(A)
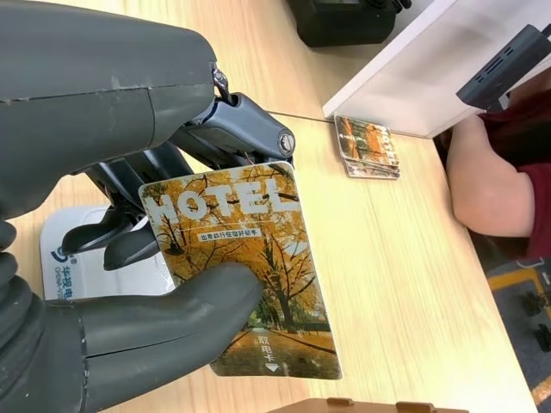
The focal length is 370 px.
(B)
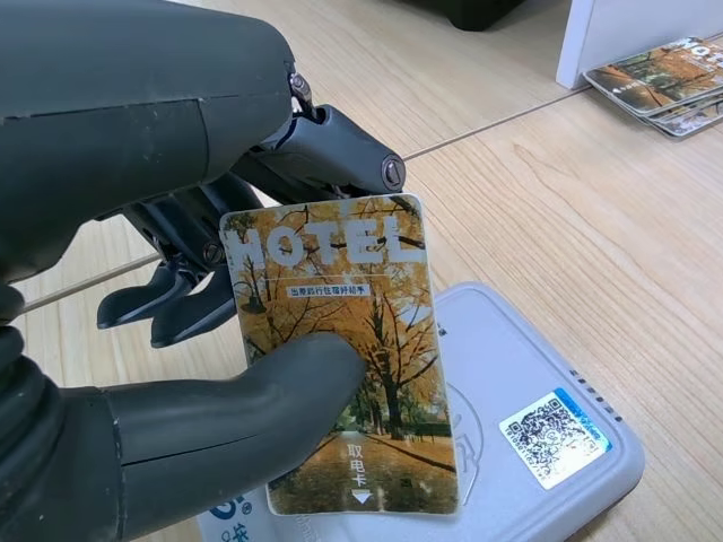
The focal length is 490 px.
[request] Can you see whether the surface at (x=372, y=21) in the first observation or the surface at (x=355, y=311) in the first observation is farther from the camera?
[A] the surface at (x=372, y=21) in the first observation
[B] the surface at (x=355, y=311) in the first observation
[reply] [A] the surface at (x=372, y=21) in the first observation
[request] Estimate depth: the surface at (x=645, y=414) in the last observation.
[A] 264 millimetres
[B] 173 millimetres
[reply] [B] 173 millimetres
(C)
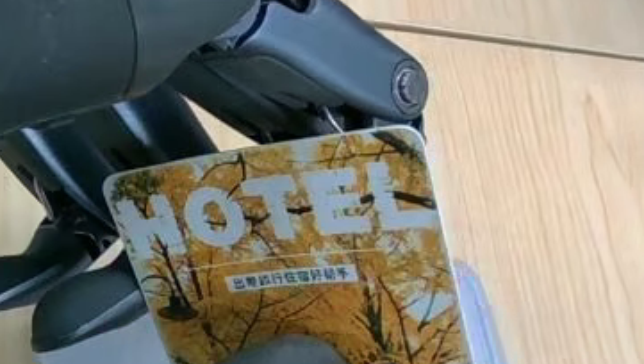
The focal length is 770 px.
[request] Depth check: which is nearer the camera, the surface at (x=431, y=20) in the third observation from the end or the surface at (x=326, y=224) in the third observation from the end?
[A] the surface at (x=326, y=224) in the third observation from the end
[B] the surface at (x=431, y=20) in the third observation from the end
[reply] [B] the surface at (x=431, y=20) in the third observation from the end
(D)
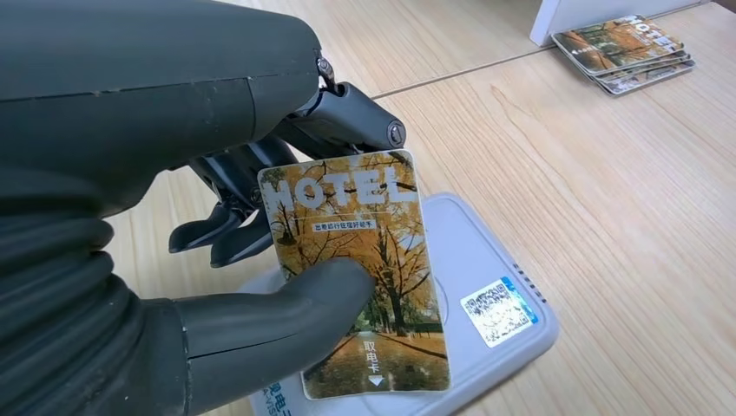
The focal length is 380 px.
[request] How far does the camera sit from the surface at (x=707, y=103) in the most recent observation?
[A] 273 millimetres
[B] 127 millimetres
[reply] [A] 273 millimetres
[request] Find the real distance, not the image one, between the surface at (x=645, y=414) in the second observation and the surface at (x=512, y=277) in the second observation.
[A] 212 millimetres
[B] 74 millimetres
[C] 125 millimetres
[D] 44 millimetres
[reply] [B] 74 millimetres
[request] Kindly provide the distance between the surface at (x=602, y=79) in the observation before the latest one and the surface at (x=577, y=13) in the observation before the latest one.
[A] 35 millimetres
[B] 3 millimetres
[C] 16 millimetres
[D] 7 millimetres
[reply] [A] 35 millimetres
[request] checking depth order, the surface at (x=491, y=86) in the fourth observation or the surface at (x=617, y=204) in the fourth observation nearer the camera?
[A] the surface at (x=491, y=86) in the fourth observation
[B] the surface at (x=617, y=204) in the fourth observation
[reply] [B] the surface at (x=617, y=204) in the fourth observation
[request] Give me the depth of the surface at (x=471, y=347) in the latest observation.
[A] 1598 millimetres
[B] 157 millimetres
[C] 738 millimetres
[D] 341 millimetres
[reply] [B] 157 millimetres
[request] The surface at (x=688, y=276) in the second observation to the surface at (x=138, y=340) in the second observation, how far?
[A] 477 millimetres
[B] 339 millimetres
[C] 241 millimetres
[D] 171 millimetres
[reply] [C] 241 millimetres
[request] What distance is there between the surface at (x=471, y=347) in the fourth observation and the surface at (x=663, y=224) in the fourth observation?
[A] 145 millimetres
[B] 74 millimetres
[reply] [A] 145 millimetres
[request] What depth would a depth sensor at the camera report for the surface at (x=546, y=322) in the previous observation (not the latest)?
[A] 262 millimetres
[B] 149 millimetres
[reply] [A] 262 millimetres
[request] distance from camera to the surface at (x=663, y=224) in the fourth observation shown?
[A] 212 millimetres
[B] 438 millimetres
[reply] [A] 212 millimetres
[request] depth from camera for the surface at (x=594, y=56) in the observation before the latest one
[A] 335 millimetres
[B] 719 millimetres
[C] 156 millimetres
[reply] [A] 335 millimetres
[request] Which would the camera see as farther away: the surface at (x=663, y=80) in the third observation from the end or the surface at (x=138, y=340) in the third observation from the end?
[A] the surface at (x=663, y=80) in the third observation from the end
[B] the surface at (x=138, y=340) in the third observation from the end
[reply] [A] the surface at (x=663, y=80) in the third observation from the end
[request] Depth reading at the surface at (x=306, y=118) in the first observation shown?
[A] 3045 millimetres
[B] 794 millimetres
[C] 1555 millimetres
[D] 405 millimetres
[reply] [D] 405 millimetres
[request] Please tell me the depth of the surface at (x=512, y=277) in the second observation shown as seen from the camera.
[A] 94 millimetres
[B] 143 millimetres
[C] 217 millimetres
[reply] [C] 217 millimetres
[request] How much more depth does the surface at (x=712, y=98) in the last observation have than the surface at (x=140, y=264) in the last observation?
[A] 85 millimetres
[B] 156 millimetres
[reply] [A] 85 millimetres
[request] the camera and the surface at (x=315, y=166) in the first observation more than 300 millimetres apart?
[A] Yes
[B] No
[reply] [A] Yes
